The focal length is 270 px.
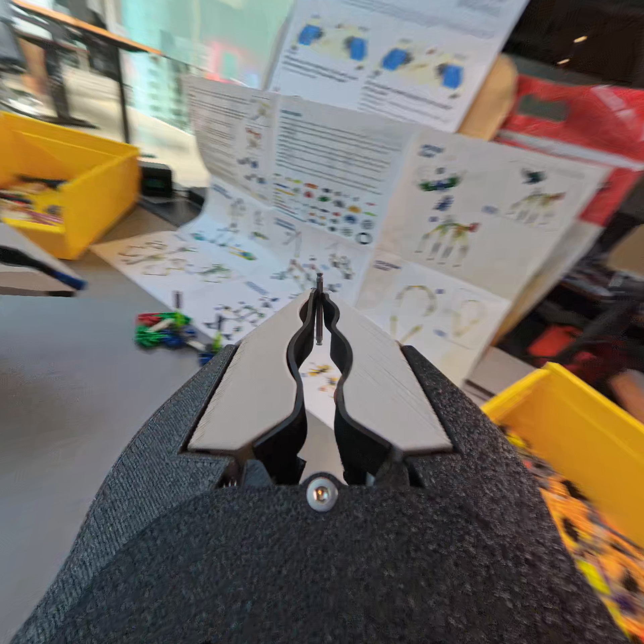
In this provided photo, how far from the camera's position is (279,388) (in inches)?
3.13

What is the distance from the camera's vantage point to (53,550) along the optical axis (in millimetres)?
168

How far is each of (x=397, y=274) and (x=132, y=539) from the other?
1.228ft

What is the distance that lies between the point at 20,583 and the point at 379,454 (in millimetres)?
238

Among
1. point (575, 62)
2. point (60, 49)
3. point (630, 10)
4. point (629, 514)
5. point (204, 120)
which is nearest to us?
point (629, 514)

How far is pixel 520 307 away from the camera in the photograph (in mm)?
364

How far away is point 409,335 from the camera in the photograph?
384 millimetres

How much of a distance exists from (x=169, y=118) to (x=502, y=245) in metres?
6.36

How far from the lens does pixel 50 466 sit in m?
0.20

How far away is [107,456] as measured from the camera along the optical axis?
213 millimetres

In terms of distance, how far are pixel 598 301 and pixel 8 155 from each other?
2.08 meters

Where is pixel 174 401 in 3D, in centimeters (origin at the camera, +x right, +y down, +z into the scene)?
(-4.1, 2.2, 7.5)

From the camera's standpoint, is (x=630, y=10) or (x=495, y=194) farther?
(x=630, y=10)

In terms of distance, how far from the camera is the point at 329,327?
0.13 m

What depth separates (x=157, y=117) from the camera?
15.792ft

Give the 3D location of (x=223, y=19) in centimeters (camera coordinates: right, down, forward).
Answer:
(-130.9, -402.6, 359.4)

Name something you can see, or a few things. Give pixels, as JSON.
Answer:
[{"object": "thin dark rod", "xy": [319, 310]}]

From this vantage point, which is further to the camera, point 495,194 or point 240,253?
point 240,253
